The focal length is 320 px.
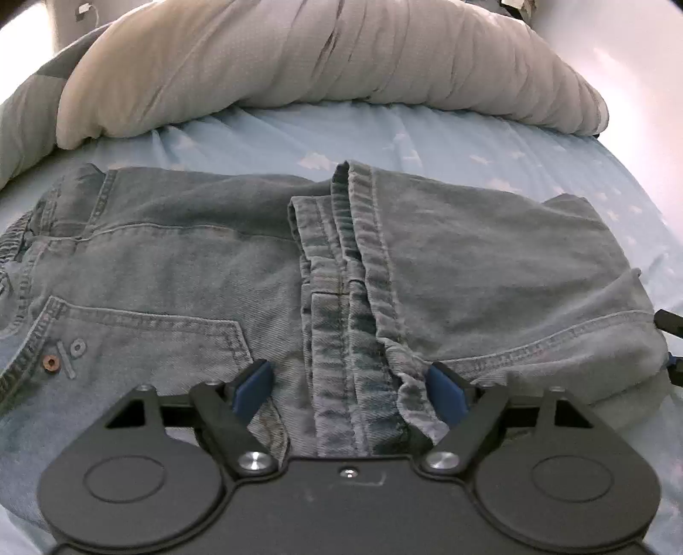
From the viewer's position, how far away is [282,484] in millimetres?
52

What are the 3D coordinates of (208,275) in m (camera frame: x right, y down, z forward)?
(-0.084, -0.009, 0.176)

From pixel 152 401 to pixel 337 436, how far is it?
0.080 metres

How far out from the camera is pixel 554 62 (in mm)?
372

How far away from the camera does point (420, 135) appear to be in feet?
1.130

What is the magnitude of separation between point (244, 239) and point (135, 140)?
244mm

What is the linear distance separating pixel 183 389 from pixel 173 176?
0.177 metres

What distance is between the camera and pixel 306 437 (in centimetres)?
13.4

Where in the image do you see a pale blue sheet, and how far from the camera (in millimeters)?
(427, 141), 339 millimeters

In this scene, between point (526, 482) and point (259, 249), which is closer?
point (526, 482)

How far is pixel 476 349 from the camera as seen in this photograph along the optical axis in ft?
0.493

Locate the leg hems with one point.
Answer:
(341, 238)

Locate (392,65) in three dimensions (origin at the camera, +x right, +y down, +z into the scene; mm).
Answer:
(52, -275, 316)

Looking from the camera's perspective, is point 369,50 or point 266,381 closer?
point 266,381

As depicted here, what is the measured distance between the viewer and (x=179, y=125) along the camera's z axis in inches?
11.67

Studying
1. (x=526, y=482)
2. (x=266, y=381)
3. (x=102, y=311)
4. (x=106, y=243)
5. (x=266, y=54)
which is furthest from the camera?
(x=266, y=54)

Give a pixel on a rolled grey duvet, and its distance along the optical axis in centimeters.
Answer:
(298, 59), 27.5 centimeters

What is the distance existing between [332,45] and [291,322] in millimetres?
309

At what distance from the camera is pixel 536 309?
0.158 meters

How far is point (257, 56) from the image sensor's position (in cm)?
25.4
